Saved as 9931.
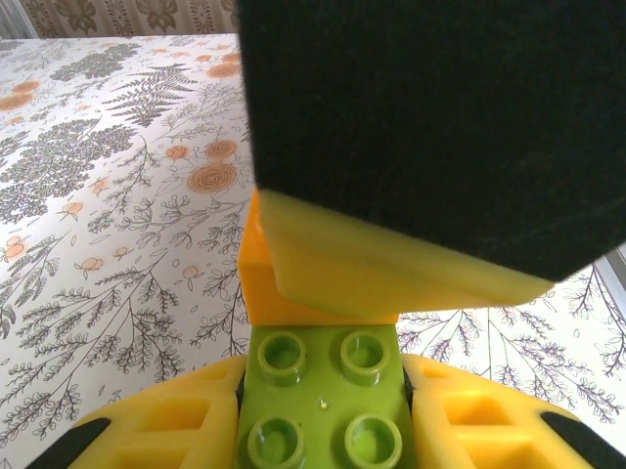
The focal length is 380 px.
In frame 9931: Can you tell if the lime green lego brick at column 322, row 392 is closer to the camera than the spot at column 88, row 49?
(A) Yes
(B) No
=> (A)
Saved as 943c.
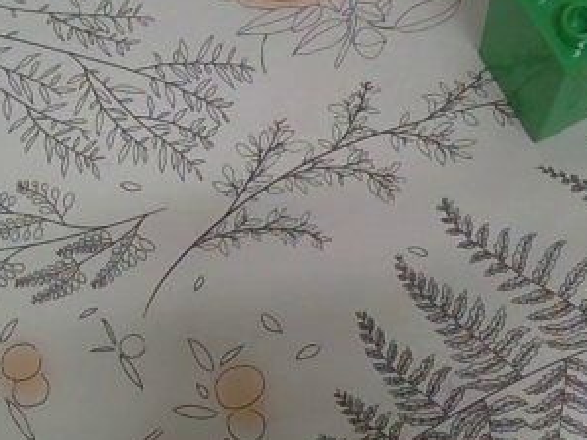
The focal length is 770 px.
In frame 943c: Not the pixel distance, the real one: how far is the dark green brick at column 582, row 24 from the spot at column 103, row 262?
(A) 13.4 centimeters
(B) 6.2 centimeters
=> (A)
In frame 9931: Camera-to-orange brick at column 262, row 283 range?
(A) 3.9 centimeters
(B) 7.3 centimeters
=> (B)
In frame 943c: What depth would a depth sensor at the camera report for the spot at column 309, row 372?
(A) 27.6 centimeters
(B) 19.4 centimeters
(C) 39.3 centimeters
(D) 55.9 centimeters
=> (B)
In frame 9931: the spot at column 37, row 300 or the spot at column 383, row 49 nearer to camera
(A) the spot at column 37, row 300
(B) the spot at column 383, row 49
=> (B)
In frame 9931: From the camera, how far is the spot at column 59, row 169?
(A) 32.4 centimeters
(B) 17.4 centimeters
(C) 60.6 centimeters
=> (A)
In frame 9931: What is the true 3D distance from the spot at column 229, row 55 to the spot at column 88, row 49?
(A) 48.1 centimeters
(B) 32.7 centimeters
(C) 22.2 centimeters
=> (C)
